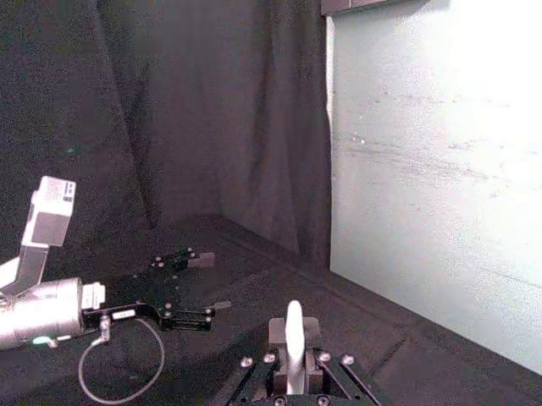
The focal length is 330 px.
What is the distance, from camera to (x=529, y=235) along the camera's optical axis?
2.024 ft

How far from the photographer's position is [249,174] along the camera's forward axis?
90.3 cm

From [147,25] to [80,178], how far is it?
0.348 m

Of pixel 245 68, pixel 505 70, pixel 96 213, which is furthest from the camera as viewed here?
pixel 245 68

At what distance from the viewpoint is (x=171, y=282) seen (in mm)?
384

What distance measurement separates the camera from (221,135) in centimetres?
83.9

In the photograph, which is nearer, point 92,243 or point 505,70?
point 505,70

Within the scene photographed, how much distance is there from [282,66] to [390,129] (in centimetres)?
30.4

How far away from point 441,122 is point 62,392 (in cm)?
77.5

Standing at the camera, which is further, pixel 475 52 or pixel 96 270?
pixel 96 270

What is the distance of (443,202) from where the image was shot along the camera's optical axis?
0.724 metres

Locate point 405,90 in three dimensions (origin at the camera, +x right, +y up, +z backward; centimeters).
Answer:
(29.4, 24.6, -72.4)

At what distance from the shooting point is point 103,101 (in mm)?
677

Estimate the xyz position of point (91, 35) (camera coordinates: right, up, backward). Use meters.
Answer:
(-0.342, 0.322, -0.630)

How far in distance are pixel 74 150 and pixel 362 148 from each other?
65.8 cm

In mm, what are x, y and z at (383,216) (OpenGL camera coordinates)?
(287, -32, -849)

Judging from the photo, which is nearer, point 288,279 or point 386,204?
point 288,279

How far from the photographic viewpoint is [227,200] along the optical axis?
0.917 metres

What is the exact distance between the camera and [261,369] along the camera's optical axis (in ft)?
0.398

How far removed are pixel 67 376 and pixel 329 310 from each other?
363 mm

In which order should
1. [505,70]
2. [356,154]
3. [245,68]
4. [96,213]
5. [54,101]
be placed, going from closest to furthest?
[505,70], [54,101], [96,213], [245,68], [356,154]

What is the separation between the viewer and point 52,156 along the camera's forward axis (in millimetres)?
662

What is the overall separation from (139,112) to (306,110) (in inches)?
15.92
